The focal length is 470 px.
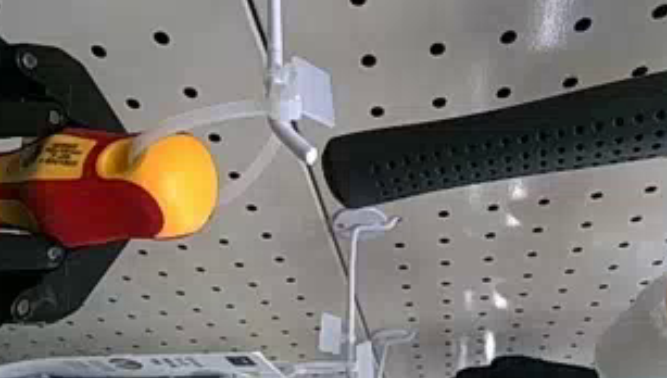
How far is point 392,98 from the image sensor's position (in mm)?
219

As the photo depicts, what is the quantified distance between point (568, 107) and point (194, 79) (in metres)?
0.154

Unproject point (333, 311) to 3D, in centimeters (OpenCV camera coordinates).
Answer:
(0.0, 10.1, 38.7)

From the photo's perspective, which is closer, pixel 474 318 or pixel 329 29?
pixel 329 29

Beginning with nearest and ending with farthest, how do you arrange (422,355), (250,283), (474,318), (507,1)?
(507,1), (250,283), (474,318), (422,355)

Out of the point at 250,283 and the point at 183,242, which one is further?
the point at 250,283

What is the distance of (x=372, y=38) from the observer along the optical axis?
0.639 feet

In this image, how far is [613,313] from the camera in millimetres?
396

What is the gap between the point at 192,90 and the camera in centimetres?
21.8

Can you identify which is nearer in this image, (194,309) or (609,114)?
(609,114)

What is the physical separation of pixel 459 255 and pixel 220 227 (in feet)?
0.529

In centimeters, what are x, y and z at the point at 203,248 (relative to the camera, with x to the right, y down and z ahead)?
(-8.7, 4.0, 31.4)

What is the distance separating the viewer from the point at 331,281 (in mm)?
349

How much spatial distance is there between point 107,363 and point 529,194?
24.8 cm

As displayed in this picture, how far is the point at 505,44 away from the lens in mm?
198

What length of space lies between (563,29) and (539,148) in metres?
0.097

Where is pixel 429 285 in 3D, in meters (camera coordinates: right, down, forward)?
(0.072, 0.073, 0.355)

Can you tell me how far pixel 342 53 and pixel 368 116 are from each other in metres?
0.038

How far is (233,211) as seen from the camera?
28.3cm

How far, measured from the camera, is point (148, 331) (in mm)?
411

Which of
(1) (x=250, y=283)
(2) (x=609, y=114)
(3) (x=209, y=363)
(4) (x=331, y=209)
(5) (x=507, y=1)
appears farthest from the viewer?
(1) (x=250, y=283)

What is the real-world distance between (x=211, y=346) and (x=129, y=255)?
0.158m

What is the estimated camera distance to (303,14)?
0.613 feet
